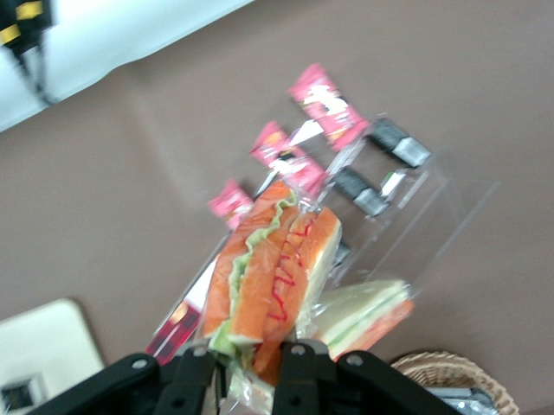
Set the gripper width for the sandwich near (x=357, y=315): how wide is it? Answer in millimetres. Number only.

72

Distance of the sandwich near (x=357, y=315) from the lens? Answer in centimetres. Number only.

34.7

